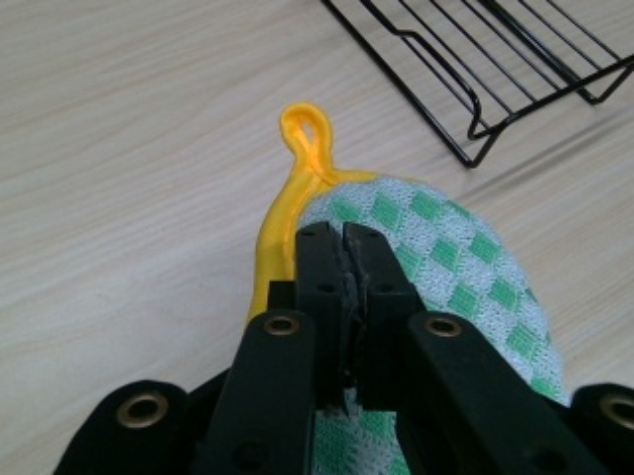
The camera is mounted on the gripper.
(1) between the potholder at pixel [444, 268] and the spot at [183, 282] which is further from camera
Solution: The spot at [183, 282].
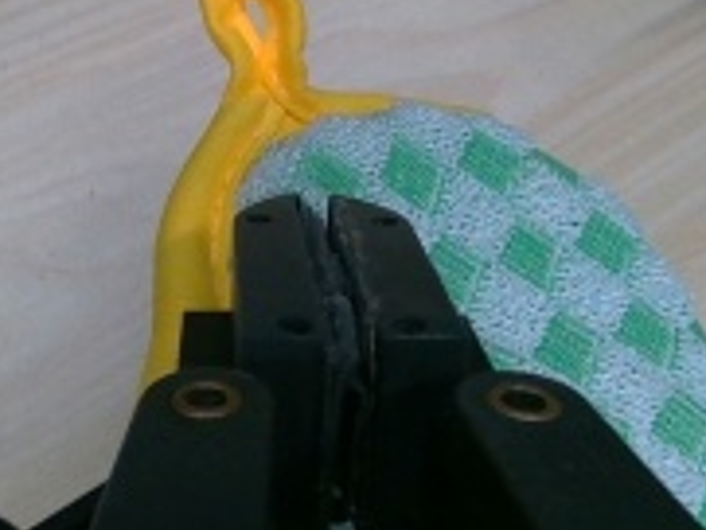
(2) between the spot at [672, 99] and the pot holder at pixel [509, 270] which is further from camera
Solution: The spot at [672, 99].
